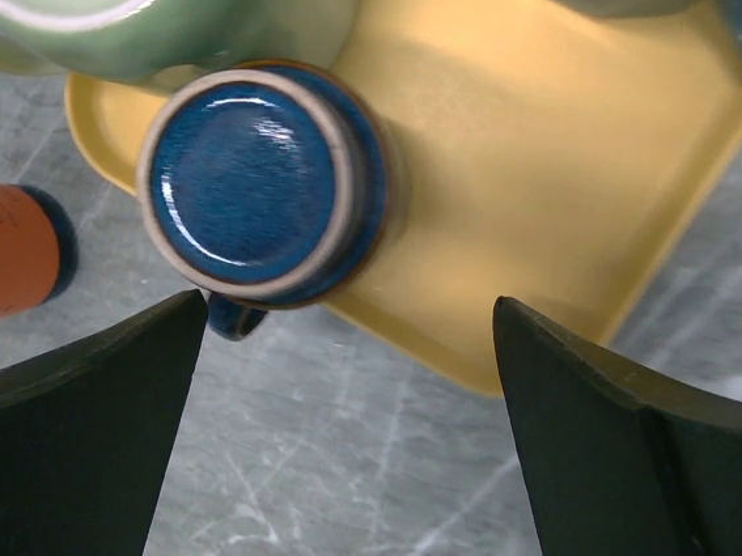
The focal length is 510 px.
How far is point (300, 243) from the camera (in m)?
0.111
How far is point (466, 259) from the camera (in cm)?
18.5
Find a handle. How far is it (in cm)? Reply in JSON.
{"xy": [4, 59], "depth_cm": 17.6}
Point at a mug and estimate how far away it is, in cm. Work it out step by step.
Pixel: (271, 192)
Opposite edges: (164, 256), (370, 111)
Span in pixels = sqrt((370 - 164)^2 + (256 - 111)^2) = 252 px
Actual span: about 5.9 cm
Distance = focal length * actual span / span in pixels = 510 * 5.9 / 252 = 11.9 cm
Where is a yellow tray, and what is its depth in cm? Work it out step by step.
Pixel: (568, 138)
Opposite edges: (429, 365), (563, 8)
Span in pixels = sqrt((563 - 429)^2 + (365 - 8)^2) = 381 px
Actual span: about 13.0 cm
Distance = focal length * actual span / span in pixels = 510 * 13.0 / 381 = 17.4 cm
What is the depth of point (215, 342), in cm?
21.6
